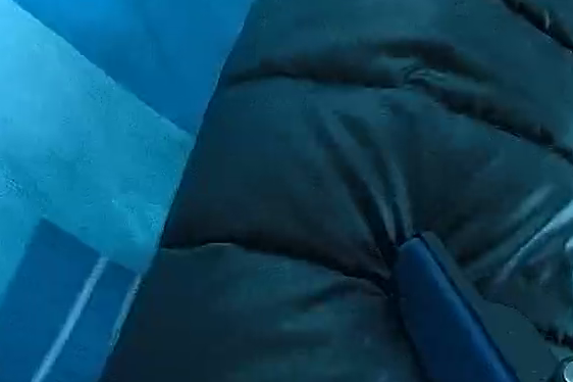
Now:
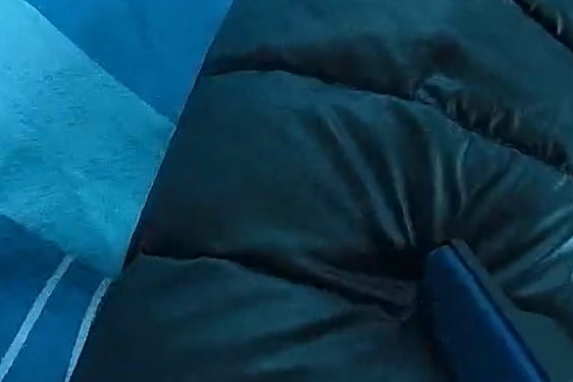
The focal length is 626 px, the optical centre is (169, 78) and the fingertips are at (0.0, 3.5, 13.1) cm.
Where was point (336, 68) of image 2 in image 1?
[334, 73]
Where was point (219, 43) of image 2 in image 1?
[231, 62]
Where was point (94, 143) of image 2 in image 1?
[124, 158]
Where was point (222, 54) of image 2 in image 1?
[233, 71]
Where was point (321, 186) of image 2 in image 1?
[315, 182]
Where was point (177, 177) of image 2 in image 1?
[195, 179]
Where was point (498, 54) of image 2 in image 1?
[484, 53]
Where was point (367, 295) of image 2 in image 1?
[361, 269]
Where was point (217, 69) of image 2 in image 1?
[228, 84]
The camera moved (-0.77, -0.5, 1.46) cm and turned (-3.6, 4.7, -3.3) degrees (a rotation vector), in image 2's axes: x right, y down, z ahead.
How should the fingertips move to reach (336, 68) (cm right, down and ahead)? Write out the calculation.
Same point in image 1: (334, 73)
Lens distortion: small
Corrected for the turn = (334, 73) rotated by (3.6, -4.7, 3.3) degrees = (282, 42)
Shift in x = 282 - 336 = -54 px
Pixels from centre = 282 - 169 = 113 px
Depth = (focal length * move right - pixels from centre * move ahead) / shift = (626 * (-0.77) - 113 * 1.46) / (-54) = (-482.02 - 164.98) / (-54) = -647 / (-54) = 12.0 cm
Right of the camera = (x - centre x) * depth / focal length = (336 - 169) * 12.0 / 626 = 3.2 cm
Down from the camera = (y - centre y) * depth / focal length = (68 - 78) * 12.0 / 626 = -0.2 cm
Offset = (right, down, depth) - fingertips = (3.2, -0.2, 12.0) - (0.0, 3.5, 13.1) = (3.2, -3.7, -1.1) cm
Would the fingertips close on that exact spot? no
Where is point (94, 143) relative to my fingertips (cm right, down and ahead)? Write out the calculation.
Same point in image 1: (124, 158)
Lens distortion: small
Corrected for the turn = (124, 158) rotated by (3.6, -4.7, 3.3) degrees = (69, 115)
Shift in y = 115 - 143 = -28 px
Pixels from centre = 115 - 78 = 37 px
Depth = (focal length * move down - pixels from centre * move ahead) / shift = (626 * (-0.5) - 37 * 1.46) / (-28) = (-313 - 54.02) / (-28) = -367.02 / (-28) = 13.1 cm
Right of the camera = (x - centre x) * depth / focal length = (94 - 169) * 13.1 / 626 = -1.6 cm
Down from the camera = (y - centre y) * depth / focal length = (143 - 78) * 13.1 / 626 = 1.4 cm
Offset = (right, down, depth) - fingertips = (-1.6, 1.4, 13.1) - (0.0, 3.5, 13.1) = (-1.6, -2.1, 0.0) cm
Would the fingertips close on that exact spot? no
